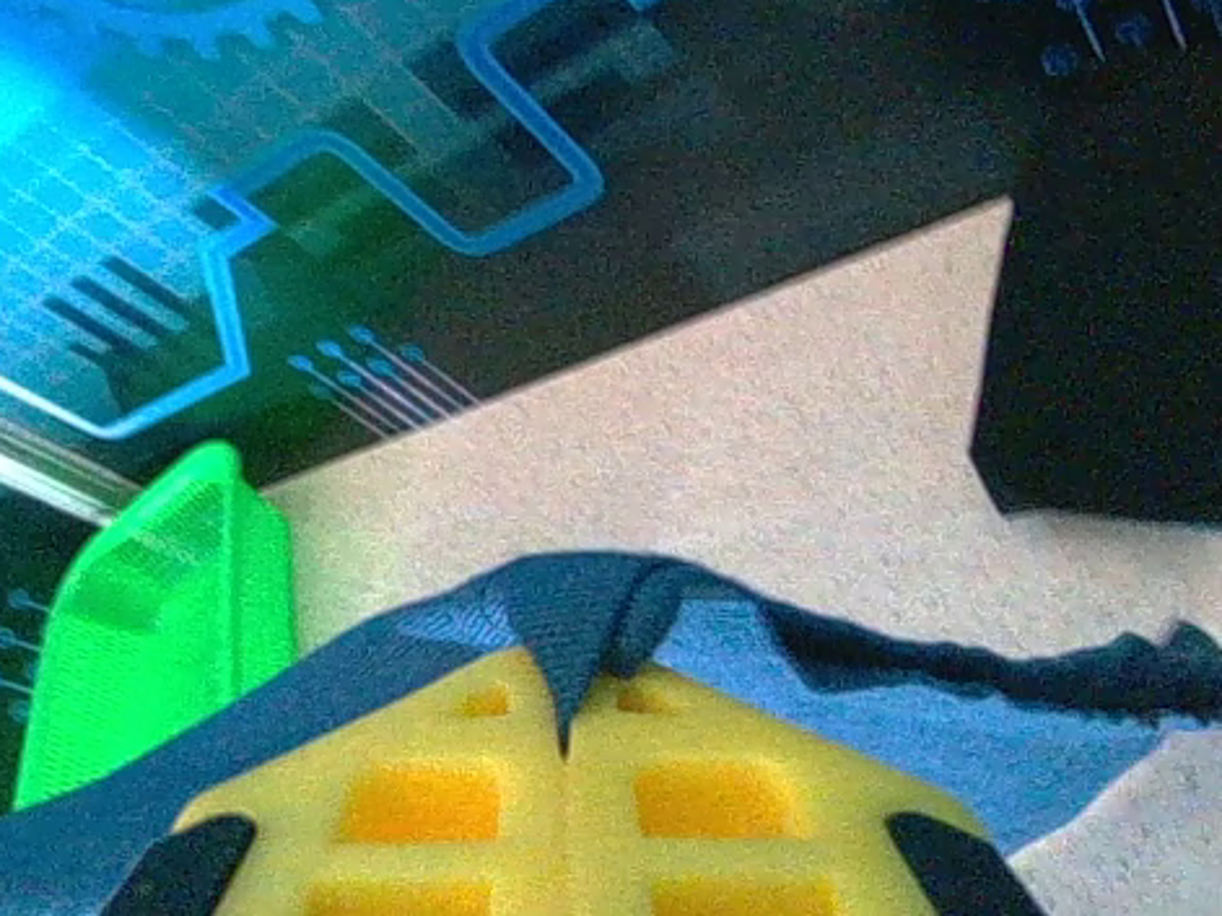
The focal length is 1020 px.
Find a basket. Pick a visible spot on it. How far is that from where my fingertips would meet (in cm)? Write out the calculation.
Where the fingertips would meet: at (566, 701), depth ≈ 9.3 cm
Basket: at (169, 624), depth ≈ 98.6 cm
Ahead = object depth − fingertip depth = 98.6 − 9.3 = 89.3 cm
Right of the fingertips ≈ -37.3 cm
Down from the fingertips ≈ 25.7 cm
Straight-line distance = √(ahead² + right² + down²) = √(89.3² + (-37.3)² + 25.7²) = 100.1 cm
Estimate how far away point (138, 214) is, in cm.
71.5
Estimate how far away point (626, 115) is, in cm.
60.9
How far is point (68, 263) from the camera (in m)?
0.76
